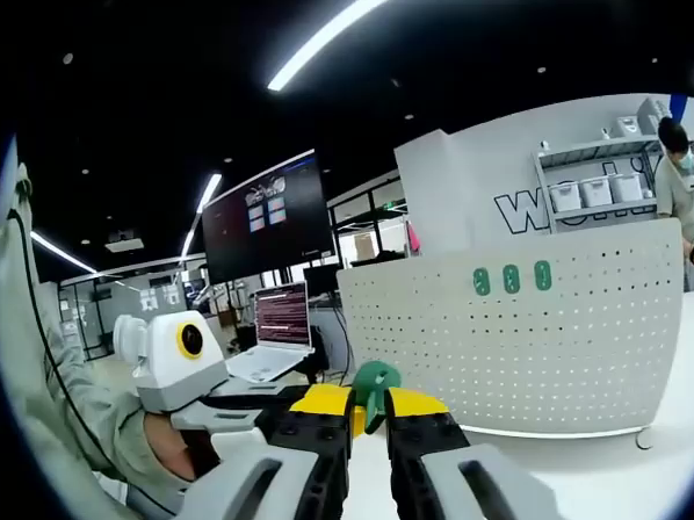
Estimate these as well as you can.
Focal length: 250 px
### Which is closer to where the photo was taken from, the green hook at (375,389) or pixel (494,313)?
the green hook at (375,389)

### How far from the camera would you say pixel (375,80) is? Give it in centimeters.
roughly 186.9 centimeters

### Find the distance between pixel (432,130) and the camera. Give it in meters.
roughly 2.668 meters

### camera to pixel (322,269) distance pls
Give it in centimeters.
roughly 309.5 centimeters

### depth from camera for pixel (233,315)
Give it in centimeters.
roughly 403.0 centimeters

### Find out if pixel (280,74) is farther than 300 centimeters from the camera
no

